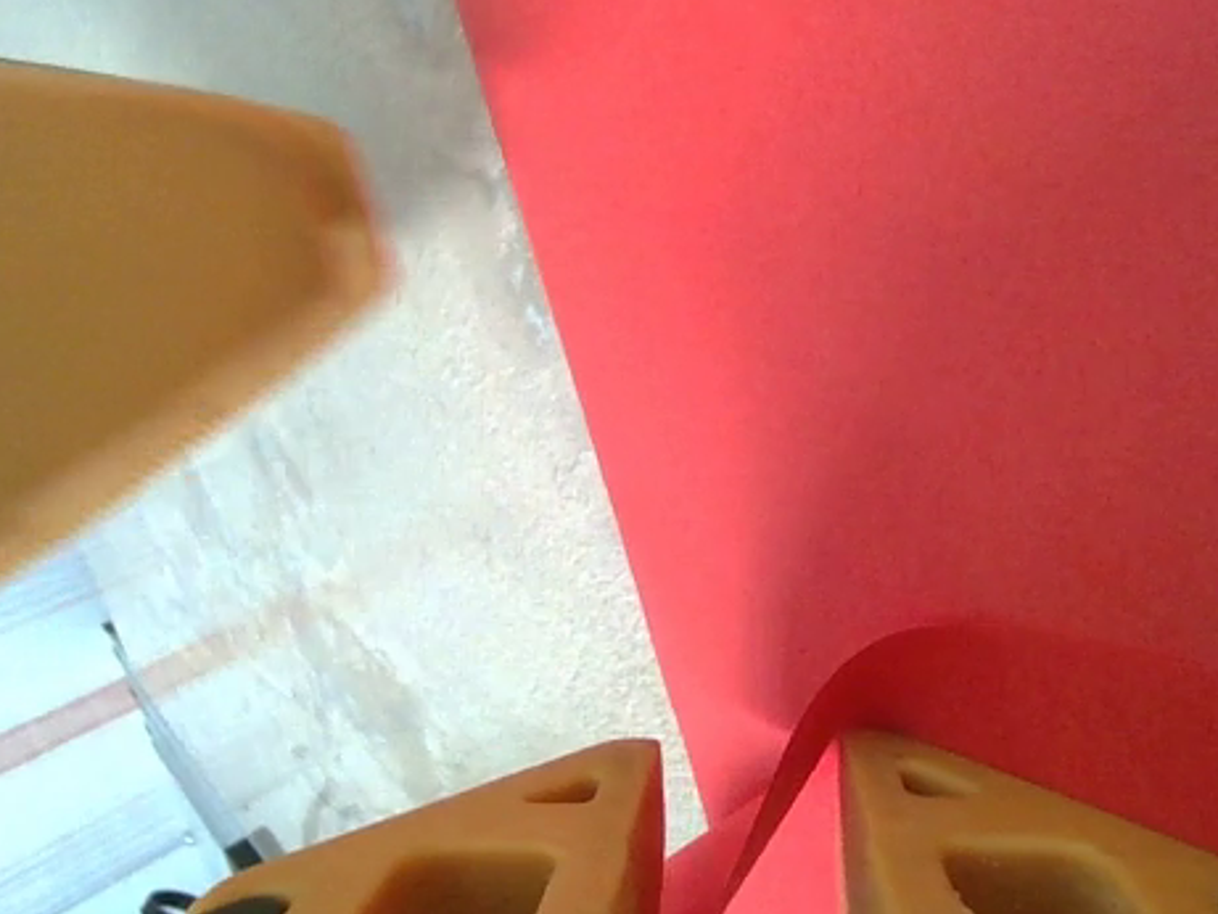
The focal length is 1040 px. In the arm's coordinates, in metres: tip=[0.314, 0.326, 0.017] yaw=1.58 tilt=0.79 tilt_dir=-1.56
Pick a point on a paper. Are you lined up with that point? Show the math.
Paper: at (1100, 228)
Where the gripper would land if it went straight down: (771, 770)
Error right in the picture ~ 0.022 m
Error up in the picture ~ 0.055 m
Picture right, in the arm's axes = (cos(yaw), sin(yaw)) = (cos(1.58), sin(1.58)) = (-0.009, 1.000)
Picture up, in the arm's axes = (-sin(yaw), cos(yaw)) = (-1.000, -0.009)
Move = error right * picture right + error up * picture up = 0.022 * (-0.009, 1.000) + 0.055 * (-1.000, -0.009) = (-0.055, 0.022) m
New position = tip + move = (0.314, 0.326) + (-0.055, 0.022) = (0.259, 0.348) m
Distance to move = sqrt((-0.055)**2 + 0.022**2) = 0.059 m
Lined up (within 0.02 m)? 0.059 >= 0.02, so no
